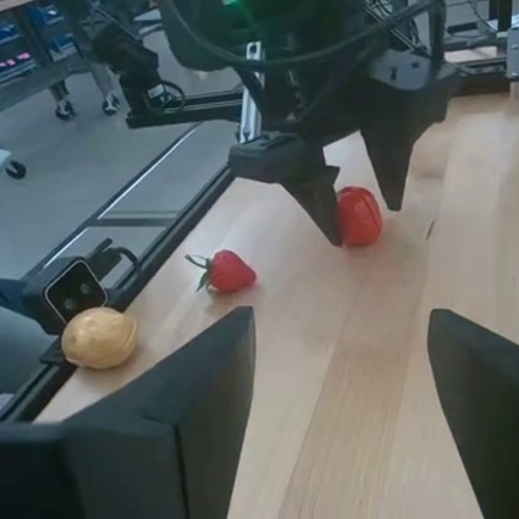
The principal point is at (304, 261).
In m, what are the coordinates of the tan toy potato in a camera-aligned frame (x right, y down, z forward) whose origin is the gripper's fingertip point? (-0.149, 0.032, 0.210)
